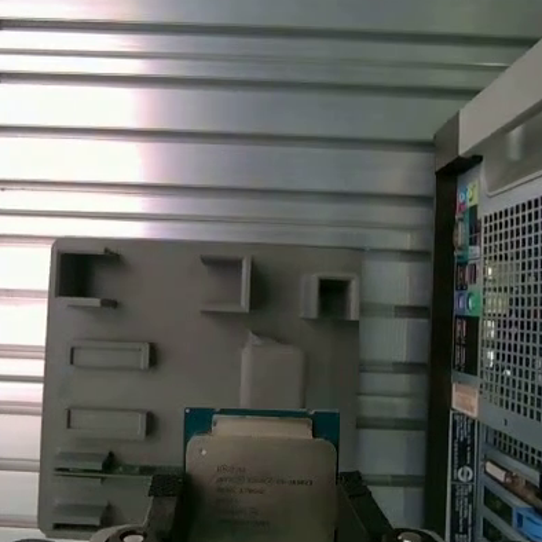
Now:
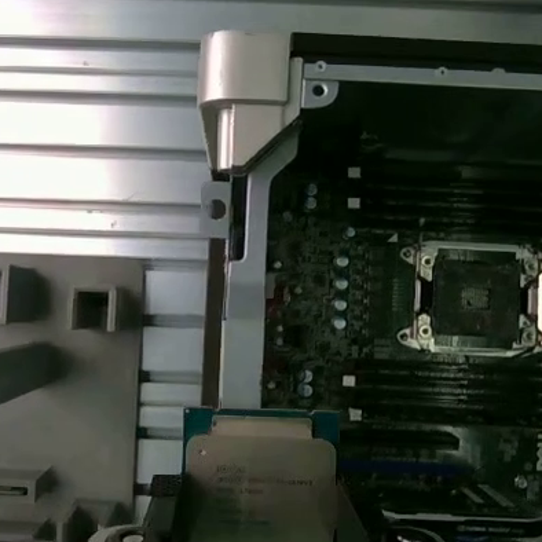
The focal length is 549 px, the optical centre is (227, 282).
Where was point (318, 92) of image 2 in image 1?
out of view
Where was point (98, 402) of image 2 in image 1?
[320, 391]
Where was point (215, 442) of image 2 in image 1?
moved
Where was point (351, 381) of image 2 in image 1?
out of view
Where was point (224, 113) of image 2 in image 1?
out of view
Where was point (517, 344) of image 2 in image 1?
out of view
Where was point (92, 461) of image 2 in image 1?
hidden
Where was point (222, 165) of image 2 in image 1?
out of view
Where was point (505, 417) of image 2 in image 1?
out of view
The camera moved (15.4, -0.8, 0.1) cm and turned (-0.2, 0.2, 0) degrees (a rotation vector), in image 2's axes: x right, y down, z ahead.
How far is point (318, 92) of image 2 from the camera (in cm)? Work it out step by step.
Same point in image 1: out of view, so can't triangulate
Depth by eye ~ 22.6 cm
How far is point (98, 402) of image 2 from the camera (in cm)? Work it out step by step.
Same point in image 1: (320, 391)
Lens distortion: small
Corrected for the turn = (320, 391) rotated by (0.2, -0.2, 0) degrees = (318, 389)
Shift in x = 318 - 98 = 220 px
Pixels from centre = 318 - 227 = 91 px
Depth = (focal length * move right - pixels from centre * move ahead) / shift = (549 * 15.4 - 91 * 0.1) / 220 = (8454.6 - 9.1) / 220 = 8445.5 / 220 = 38.4 cm
